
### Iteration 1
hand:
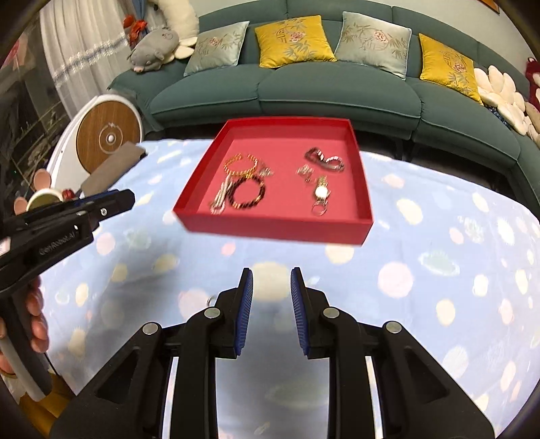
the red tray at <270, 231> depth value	24.5 cm
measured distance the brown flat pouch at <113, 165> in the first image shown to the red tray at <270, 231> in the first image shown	49.1 cm

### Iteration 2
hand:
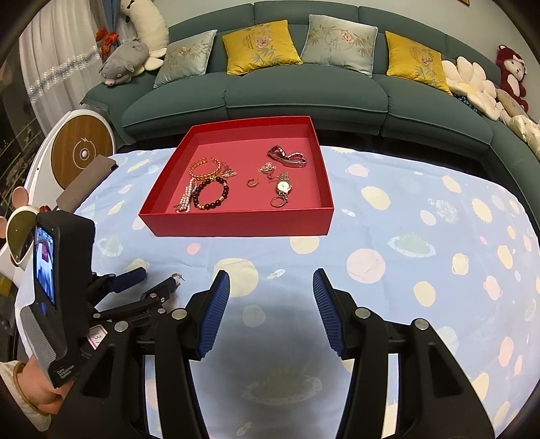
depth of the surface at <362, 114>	72.3 cm
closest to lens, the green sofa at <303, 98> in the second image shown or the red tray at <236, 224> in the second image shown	the red tray
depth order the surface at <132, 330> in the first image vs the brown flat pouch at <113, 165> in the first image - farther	the brown flat pouch at <113, 165> in the first image
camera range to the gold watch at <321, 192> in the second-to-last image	28.6 cm
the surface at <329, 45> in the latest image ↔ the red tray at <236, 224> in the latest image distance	116.9 cm
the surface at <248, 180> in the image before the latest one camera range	33.4 cm
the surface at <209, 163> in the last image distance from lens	36.4 cm
